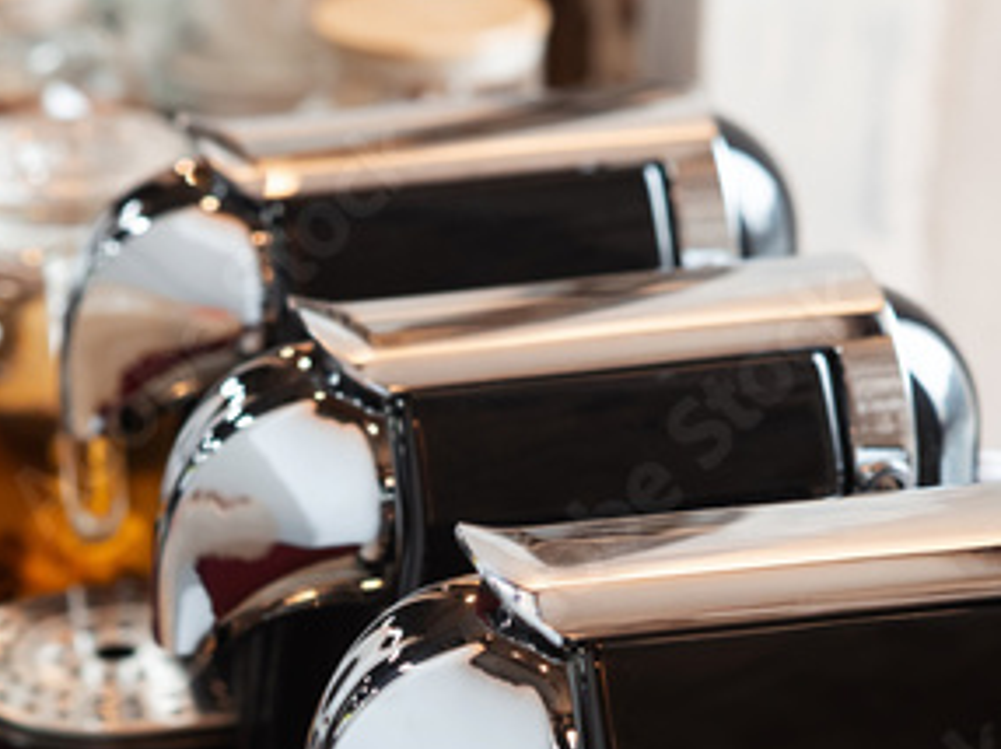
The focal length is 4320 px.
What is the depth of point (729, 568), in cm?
105.8
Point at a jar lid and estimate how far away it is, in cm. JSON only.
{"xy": [50, 166], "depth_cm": 157.3}
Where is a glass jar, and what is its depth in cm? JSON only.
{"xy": [12, 376], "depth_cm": 160.1}
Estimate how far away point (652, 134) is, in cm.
135.6
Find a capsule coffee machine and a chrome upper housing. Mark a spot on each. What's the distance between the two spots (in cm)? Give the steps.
Capsule coffee machine: pixel (320, 568), depth ≈ 119.5 cm
Chrome upper housing: pixel (358, 376), depth ≈ 119.6 cm
Offset in the image plane ≈ 5.4 cm
Depth offset = 119.6 - 119.5 = 0.1 cm
Straight-line distance = √(offset in the image plane² + depth offset²) = √(5.4² + 0.1²) = 5.4 cm
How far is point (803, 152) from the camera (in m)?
1.772
